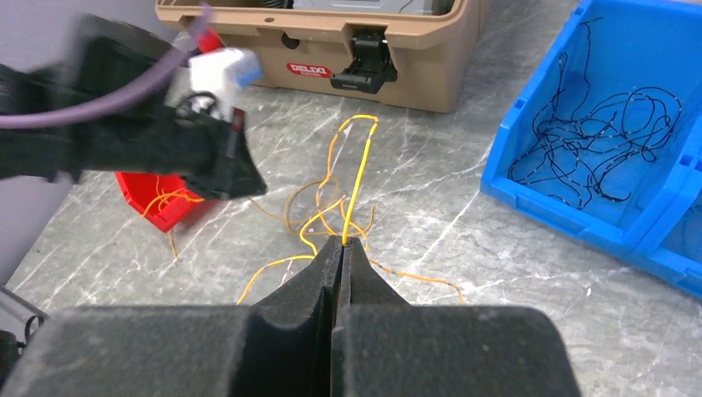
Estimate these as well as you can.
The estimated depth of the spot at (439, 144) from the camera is 19 in.
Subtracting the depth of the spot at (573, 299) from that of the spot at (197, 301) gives 5 in.
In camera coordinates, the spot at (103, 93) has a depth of 10 in.
